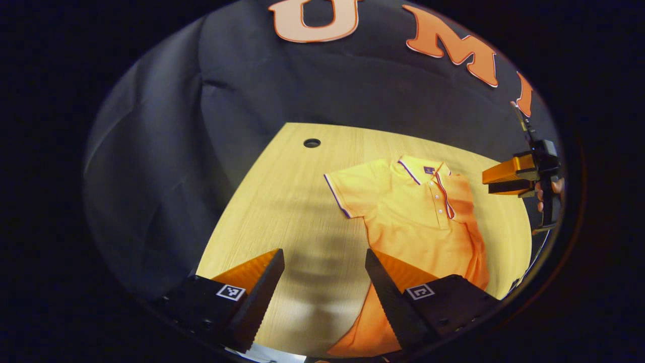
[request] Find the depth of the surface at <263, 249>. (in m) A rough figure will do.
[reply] 0.27 meters
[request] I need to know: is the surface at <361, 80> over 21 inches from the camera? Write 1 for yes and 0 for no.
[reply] 0
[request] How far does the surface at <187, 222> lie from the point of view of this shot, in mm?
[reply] 455 millimeters
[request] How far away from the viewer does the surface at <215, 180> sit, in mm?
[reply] 560 millimeters
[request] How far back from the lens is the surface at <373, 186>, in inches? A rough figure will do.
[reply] 15 inches
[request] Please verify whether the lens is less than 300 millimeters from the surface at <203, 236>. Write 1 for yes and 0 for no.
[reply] 0
